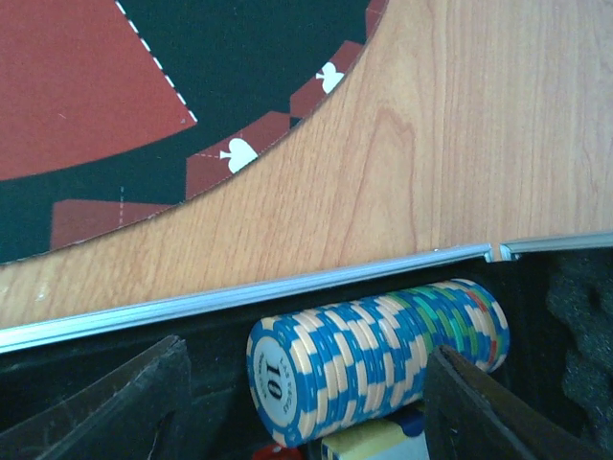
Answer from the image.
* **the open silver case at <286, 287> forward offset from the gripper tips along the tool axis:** 26 mm
